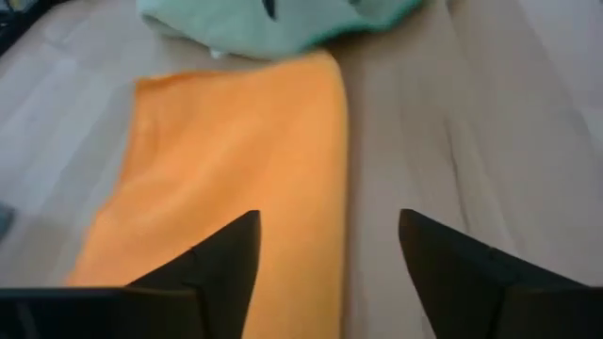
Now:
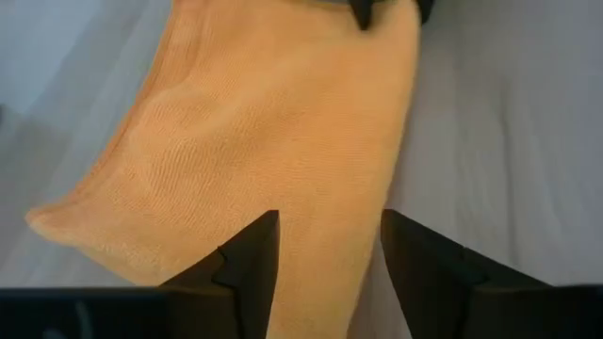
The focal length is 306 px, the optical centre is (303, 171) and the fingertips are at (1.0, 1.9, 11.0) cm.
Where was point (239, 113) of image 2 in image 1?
[198, 186]
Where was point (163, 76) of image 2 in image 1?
[133, 166]
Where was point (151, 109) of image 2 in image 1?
[127, 194]
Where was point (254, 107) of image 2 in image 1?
[210, 180]
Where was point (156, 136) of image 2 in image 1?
[134, 215]
